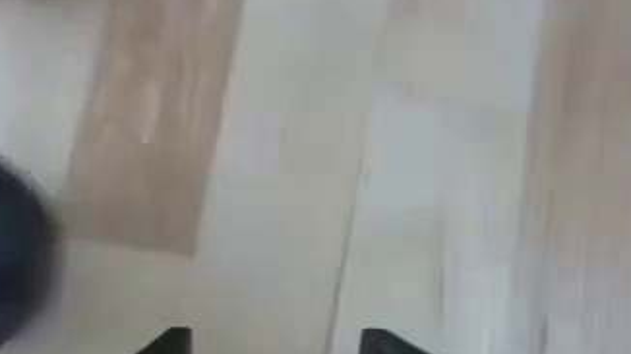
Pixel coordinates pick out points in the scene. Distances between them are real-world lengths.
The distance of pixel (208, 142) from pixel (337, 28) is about 5.2cm.
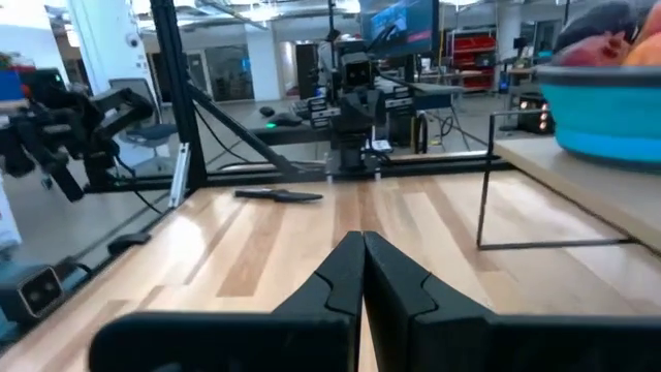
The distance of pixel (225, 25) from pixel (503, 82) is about 340.0cm.
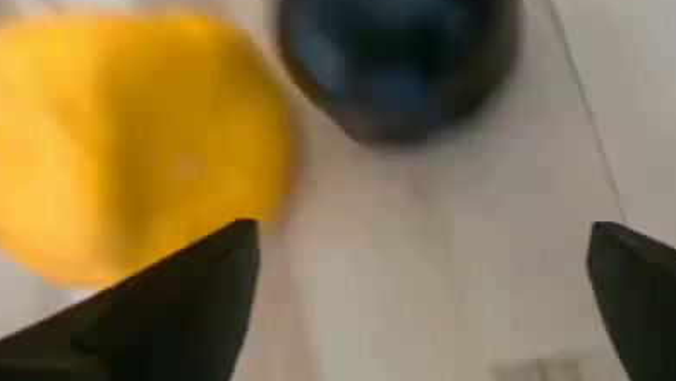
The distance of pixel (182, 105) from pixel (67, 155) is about 2.8cm.
